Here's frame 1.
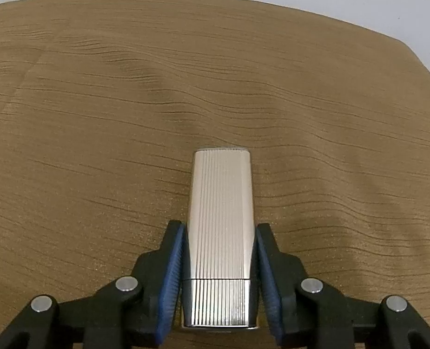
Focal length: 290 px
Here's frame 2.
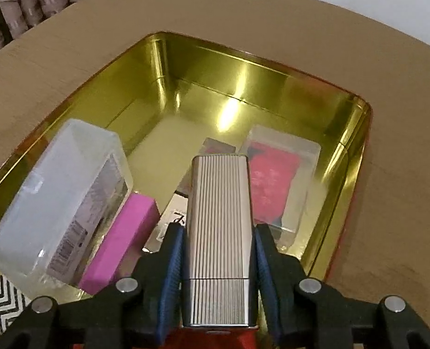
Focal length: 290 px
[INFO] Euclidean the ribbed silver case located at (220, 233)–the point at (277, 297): 1.5 inches.
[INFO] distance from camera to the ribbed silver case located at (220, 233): 4.3 inches.
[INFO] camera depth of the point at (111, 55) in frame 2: 14.0 inches.
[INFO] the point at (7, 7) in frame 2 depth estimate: 21.2 inches.
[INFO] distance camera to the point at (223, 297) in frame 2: 3.7 inches.
